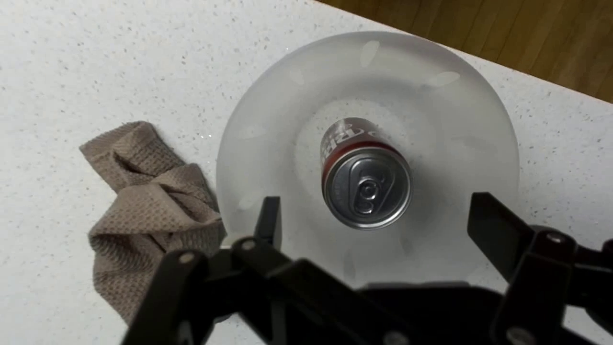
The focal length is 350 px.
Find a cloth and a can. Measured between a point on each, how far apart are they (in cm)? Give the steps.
Cloth: at (160, 219), depth ≈ 26.7 cm
Can: at (367, 188), depth ≈ 21.5 cm
Difference across the image ≈ 15.0 cm
Depth difference = 26.7 − 21.5 = 5.2 cm
Distance = √(difference across the image² + depth difference²) = √(15.0² + 5.2²) = 15.9 cm
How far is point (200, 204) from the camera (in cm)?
29.2
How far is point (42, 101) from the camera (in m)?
0.314
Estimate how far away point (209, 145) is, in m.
0.323
